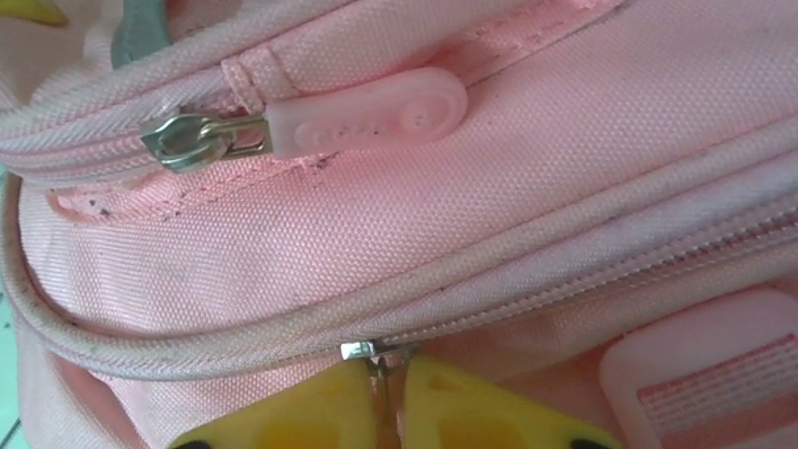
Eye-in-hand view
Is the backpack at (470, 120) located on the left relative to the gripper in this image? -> No.
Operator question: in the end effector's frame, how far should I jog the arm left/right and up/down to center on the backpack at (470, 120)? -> Right: 1.4 centimeters / up: 4.3 centimeters.
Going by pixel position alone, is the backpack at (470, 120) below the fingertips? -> No.
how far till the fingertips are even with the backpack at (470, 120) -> 2.1 centimeters.
